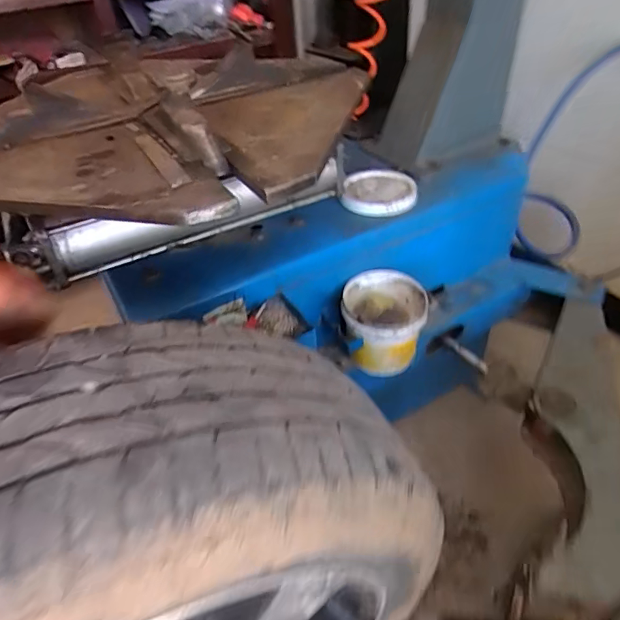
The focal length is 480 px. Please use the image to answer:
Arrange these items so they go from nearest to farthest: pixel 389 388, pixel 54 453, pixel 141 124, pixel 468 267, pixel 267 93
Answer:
pixel 54 453 → pixel 141 124 → pixel 267 93 → pixel 468 267 → pixel 389 388

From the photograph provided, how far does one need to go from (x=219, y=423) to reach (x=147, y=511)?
70 millimetres

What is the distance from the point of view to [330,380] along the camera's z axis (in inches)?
16.78

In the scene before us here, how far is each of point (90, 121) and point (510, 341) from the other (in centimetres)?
80.5

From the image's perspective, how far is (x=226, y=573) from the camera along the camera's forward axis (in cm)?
27.7

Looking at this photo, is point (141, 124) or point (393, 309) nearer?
point (141, 124)

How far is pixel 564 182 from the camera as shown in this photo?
1.223 metres

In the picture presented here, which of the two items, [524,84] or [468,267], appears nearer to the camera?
[468,267]

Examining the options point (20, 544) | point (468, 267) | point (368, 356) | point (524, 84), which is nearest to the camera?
point (20, 544)

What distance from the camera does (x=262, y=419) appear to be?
1.093 ft

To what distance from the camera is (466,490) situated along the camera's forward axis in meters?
0.934

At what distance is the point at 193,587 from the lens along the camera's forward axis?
10.54 inches

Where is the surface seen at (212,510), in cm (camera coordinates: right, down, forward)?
(-5.6, 11.5, 27.4)

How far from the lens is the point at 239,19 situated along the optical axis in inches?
52.90

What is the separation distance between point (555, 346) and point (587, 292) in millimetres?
119

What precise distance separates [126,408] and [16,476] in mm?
67

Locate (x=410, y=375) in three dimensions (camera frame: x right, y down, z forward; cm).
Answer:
(21.8, 14.3, 103.9)

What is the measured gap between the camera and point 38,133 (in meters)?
0.548

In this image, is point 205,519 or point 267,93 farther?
point 267,93

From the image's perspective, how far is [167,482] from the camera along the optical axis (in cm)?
27.2

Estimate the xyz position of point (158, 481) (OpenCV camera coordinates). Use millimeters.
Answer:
(-86, 97, 270)

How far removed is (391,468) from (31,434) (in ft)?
0.852

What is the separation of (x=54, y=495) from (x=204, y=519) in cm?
8.1
